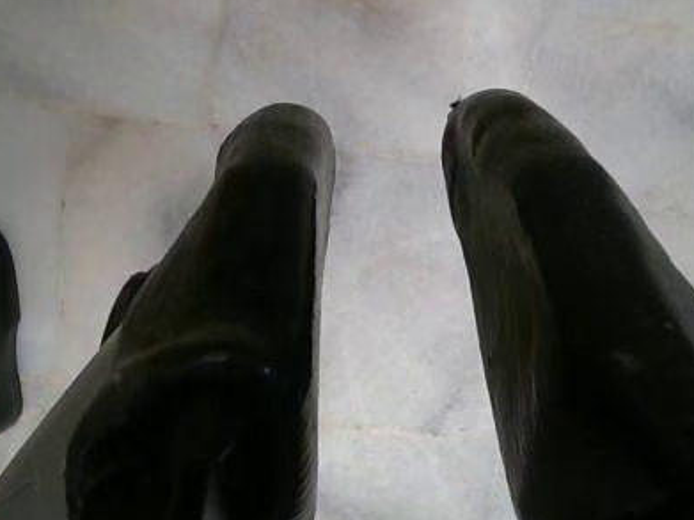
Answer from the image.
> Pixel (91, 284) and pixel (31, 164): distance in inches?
around 4.8 inches
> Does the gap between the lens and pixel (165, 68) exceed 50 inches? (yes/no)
no
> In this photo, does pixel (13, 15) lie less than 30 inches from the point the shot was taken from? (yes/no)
yes
